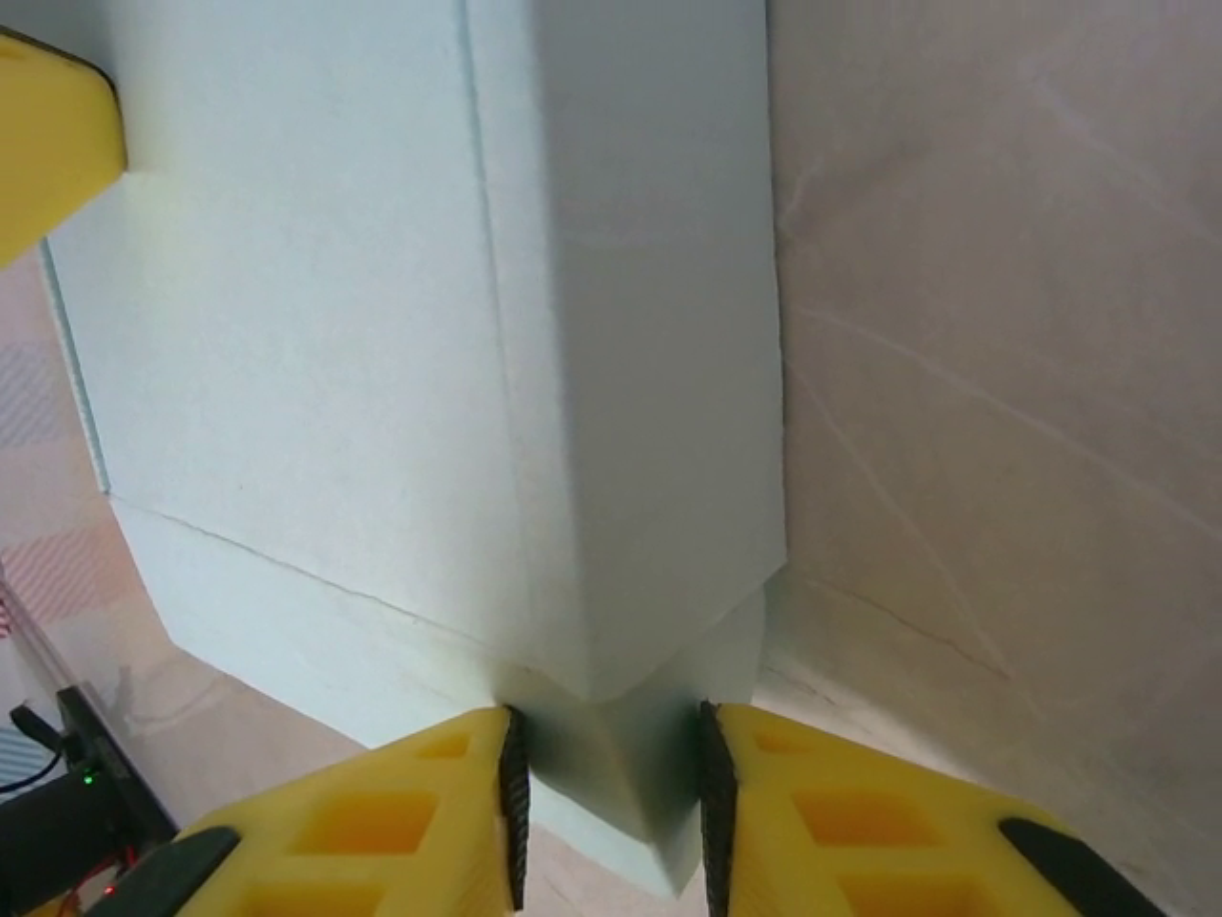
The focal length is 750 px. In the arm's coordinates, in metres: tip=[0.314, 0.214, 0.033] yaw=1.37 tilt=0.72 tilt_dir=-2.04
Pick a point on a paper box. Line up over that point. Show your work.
Paper box: pixel (382, 325)
Spot straight below the gripper: (614, 744)
Error right in the image ≈ -0.025 m
Error up in the image ≈ 0.050 m
Image right, in the arm's axes = (cos(yaw), sin(yaw)) = (cos(1.37), sin(1.37)) = (0.199, 0.980)
Image up, in the arm's axes = (-sin(yaw), cos(yaw)) = (-0.980, 0.199)
Move = error right × image right + error up × image up = -0.025 × (0.199, 0.980) + 0.050 × (-0.980, 0.199) = (-0.054, -0.015) m
Goal = tip + move = (0.314, 0.214) + (-0.054, -0.015) = (0.260, 0.199) m
Distance to move = √((-0.054)² + (-0.015)²) = 0.056 m
Already lined up (within 0.02 m)? 0.056 ≥ 0.02, so no
